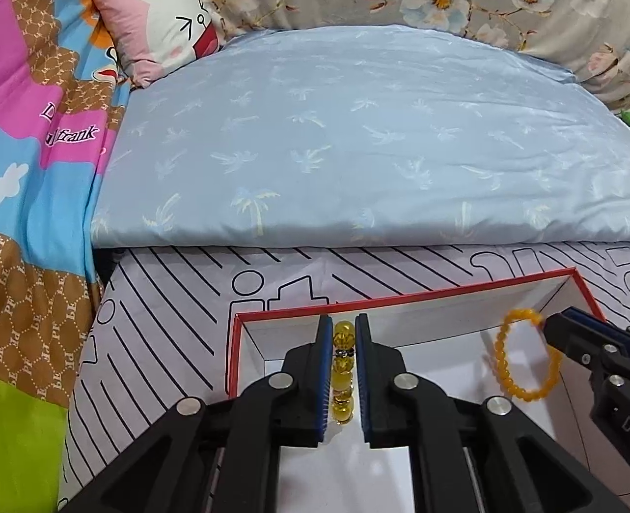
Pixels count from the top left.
The point at (204, 108) closer than the point at (177, 393)? True or false?
false
How far apart are the point at (305, 180) and the point at (204, 108) in real space, point to point?
24.9 cm
Compare the depth of the point at (235, 300) and the point at (226, 173); which is closer to the camera?
the point at (235, 300)
Work out how far the point at (107, 289) is from the point at (235, 300).
14.4 cm
